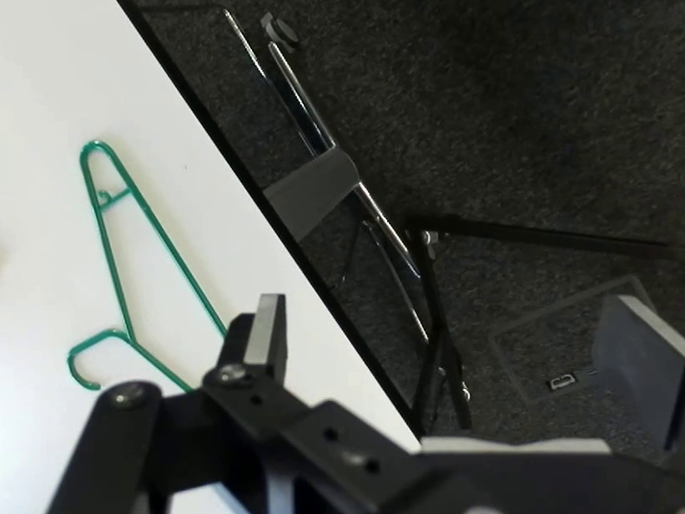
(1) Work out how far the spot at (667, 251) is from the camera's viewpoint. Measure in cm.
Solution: Roughly 116.8 centimeters
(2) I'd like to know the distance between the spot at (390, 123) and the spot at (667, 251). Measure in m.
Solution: Roughly 0.620 meters
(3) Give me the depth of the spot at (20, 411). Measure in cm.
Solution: Roughly 74.8 centimeters
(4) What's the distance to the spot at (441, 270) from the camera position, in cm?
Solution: Roughly 132.7 centimeters
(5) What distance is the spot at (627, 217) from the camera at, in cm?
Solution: Roughly 118.7 centimeters
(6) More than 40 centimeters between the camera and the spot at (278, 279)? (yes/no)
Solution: Yes
